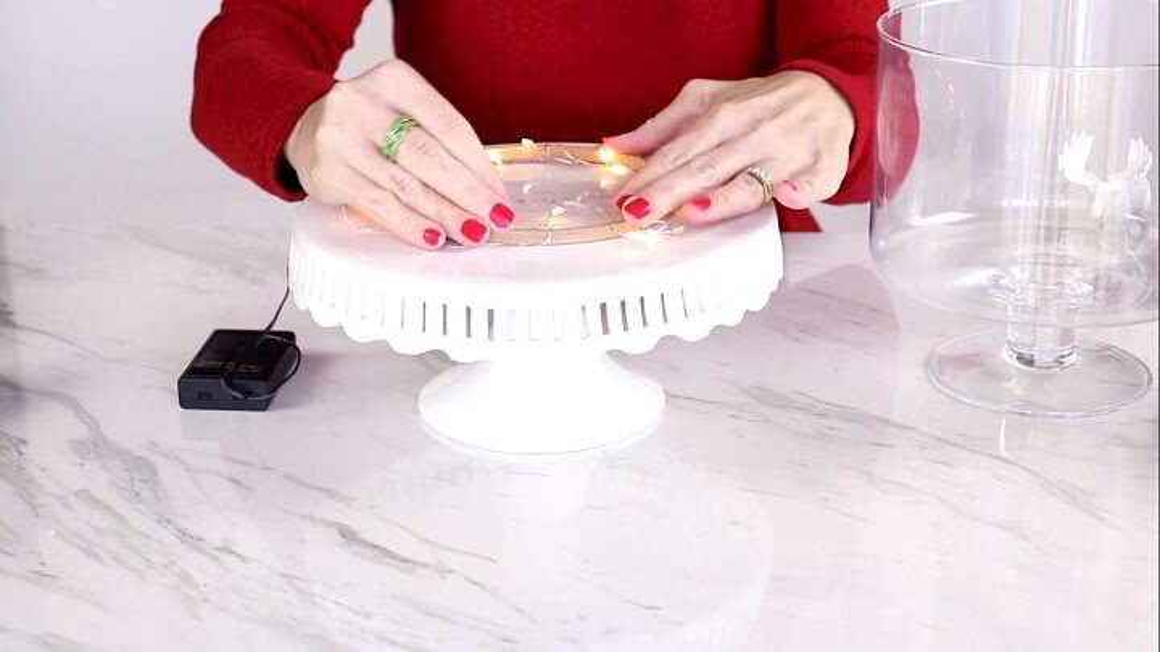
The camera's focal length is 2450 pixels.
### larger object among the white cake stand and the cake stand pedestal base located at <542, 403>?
The white cake stand comes out bigger.

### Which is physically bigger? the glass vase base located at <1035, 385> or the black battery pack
the glass vase base

